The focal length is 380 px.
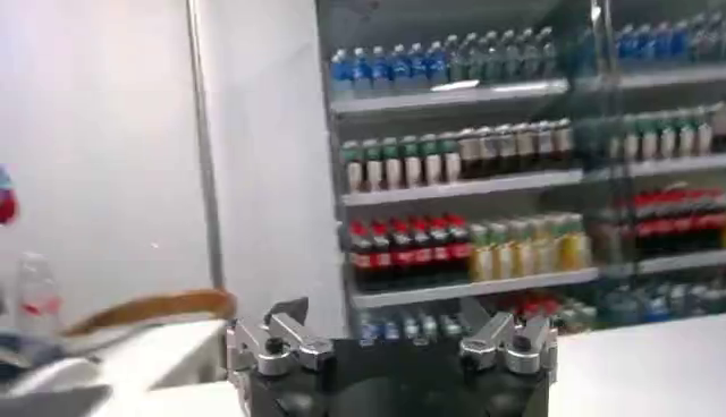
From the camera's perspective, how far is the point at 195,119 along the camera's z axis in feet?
6.05

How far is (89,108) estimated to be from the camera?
71.59 inches

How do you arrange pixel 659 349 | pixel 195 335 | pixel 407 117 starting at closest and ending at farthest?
pixel 659 349 → pixel 195 335 → pixel 407 117

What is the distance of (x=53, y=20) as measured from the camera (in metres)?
1.81

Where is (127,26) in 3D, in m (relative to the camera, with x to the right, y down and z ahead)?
(-1.164, -0.920, 1.827)

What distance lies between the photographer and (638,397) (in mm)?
408

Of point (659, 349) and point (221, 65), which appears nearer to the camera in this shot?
point (659, 349)

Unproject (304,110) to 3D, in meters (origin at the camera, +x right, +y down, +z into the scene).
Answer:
(-0.297, -0.513, 1.868)

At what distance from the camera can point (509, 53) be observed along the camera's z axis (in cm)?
138.6

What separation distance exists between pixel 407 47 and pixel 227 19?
3.392 ft

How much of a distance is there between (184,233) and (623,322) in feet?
6.22

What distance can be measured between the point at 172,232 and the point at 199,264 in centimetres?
20.3

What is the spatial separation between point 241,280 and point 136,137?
0.87m

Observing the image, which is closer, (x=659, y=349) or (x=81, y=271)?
(x=659, y=349)

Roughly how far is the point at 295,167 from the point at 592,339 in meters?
1.52

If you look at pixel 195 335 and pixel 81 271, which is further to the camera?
pixel 81 271

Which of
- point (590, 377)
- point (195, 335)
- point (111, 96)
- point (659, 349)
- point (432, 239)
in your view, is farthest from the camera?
point (111, 96)

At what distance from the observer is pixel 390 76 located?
137.5 cm

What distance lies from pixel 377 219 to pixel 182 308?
0.90m

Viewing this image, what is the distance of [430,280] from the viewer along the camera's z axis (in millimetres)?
1340

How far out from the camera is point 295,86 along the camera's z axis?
6.135 feet

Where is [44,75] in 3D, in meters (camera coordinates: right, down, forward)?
(-1.548, -0.669, 1.804)

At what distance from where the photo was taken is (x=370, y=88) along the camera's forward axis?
1384 millimetres
